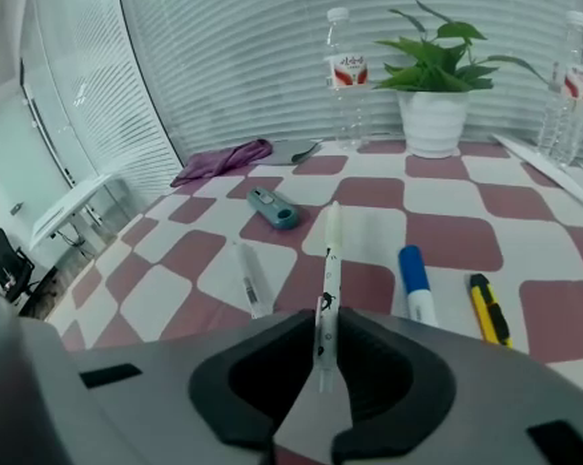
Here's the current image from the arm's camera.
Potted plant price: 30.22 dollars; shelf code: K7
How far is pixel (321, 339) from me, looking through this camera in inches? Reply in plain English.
Pixel (321, 339) is at a depth of 4.1 inches.
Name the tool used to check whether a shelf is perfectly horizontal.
A spirit level
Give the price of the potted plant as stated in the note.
30.22 dollars
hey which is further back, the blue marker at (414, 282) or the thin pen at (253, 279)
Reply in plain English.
In terms of distance to the camera, between the blue marker at (414, 282) and the thin pen at (253, 279) the larger belongs to the thin pen.
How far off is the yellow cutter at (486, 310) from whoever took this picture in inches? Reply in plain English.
The range from the camera to the yellow cutter at (486, 310) is 3.4 inches.
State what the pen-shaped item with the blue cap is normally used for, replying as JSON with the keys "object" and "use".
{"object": "marker", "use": "writing or drawing"}
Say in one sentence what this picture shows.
A gripper is holding a white pen above a checkered table scattered with stationery and other small items.
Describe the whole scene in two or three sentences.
A black gripper holds a slim white pen over a table with a checkered cloth. Small items such as a marker, a yellow and black cutter and a grey-blue gadget lie on the table, with a potted plant, clear bottles and cloths towards the back. Closed white blinds fill the background, and a white desk stands off to the left.
